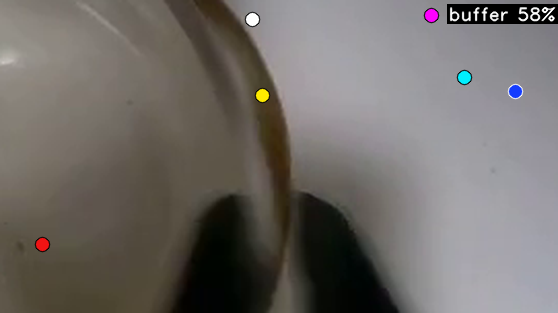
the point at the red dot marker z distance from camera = 7in
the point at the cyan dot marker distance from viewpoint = 7in
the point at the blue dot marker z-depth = 7in
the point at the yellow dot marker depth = 7in
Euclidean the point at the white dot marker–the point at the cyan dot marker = 2in
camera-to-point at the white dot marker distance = 7in
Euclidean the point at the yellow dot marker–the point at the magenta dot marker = 2in
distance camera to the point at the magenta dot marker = 7in
